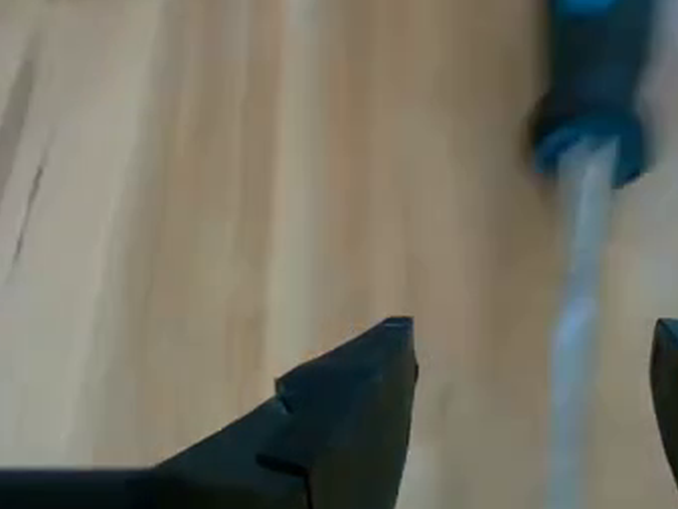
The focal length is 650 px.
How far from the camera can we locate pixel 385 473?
0.284 feet

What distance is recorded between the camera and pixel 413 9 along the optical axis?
212mm

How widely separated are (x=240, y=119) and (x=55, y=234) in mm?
59

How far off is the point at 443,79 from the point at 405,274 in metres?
0.067

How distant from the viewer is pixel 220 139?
0.199 metres

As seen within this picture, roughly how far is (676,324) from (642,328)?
0.169ft

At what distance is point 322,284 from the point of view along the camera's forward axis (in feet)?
0.548

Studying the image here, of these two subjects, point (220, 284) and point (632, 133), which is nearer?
point (632, 133)

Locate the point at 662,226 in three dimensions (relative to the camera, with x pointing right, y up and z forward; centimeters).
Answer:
(8.2, 0.7, 15.4)

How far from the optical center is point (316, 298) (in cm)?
16.5

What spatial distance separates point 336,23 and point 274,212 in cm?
7.5

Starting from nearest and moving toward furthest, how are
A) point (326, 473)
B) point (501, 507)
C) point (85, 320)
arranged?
point (326, 473) < point (501, 507) < point (85, 320)

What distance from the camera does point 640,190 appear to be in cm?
16.0

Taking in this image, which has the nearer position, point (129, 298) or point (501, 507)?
point (501, 507)

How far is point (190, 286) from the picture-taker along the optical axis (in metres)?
0.175

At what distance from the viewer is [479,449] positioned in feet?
0.453

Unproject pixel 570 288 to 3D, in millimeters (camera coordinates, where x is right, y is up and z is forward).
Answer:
(56, -8, 151)
